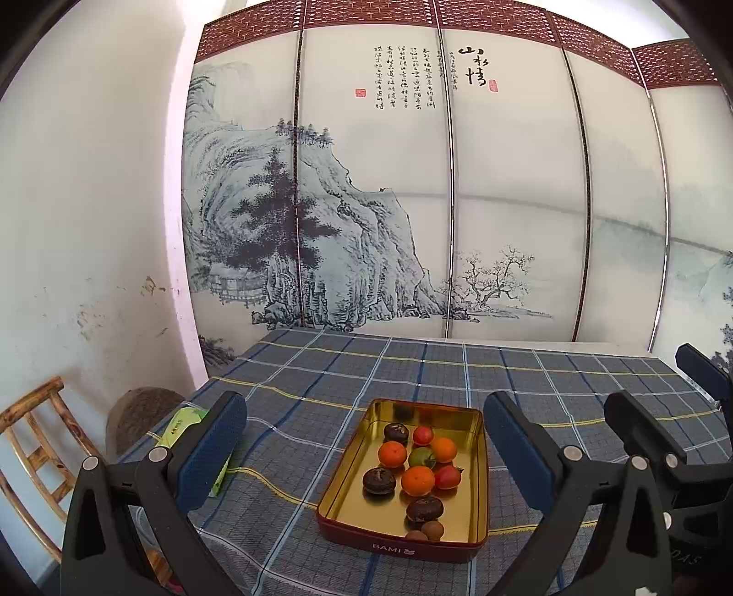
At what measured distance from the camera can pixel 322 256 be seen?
892mm

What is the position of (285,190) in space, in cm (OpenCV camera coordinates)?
(-25.6, -39.2, 83.1)

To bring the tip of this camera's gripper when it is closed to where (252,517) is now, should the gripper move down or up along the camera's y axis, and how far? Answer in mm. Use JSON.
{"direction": "down", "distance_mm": 196}

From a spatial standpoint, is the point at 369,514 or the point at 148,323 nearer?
the point at 369,514

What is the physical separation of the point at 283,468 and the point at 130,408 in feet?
2.393

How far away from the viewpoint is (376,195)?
0.819 meters

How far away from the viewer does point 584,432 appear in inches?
13.83

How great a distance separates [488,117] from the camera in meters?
0.690

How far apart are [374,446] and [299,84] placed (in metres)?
1.047

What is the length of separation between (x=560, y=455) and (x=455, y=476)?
0.291 metres

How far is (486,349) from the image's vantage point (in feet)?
2.347

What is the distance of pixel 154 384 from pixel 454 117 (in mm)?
1452

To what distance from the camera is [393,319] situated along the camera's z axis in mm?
935

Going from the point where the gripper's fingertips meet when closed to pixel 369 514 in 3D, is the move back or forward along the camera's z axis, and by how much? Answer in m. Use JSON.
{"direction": "forward", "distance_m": 0.141}

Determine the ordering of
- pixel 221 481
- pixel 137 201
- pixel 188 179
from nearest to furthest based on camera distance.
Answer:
1. pixel 221 481
2. pixel 137 201
3. pixel 188 179

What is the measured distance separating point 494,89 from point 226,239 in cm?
107.5

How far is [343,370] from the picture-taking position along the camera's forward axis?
2.051ft

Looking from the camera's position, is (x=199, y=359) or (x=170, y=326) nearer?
(x=170, y=326)

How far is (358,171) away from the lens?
2.618ft

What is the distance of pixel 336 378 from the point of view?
1.924 feet

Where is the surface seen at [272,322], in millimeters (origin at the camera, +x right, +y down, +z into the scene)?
(-330, 38, 981)

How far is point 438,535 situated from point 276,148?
1025mm

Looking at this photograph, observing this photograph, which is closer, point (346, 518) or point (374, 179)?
point (346, 518)

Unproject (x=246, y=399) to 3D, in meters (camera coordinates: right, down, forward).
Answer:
(-0.228, 0.169, 0.496)

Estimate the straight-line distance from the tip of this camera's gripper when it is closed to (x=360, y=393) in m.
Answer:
0.424

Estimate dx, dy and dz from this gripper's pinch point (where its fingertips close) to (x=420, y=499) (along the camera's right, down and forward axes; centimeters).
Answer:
(6.5, 18.3, 14.1)

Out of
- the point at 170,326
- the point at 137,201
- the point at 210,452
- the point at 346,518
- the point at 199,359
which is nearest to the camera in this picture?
the point at 210,452
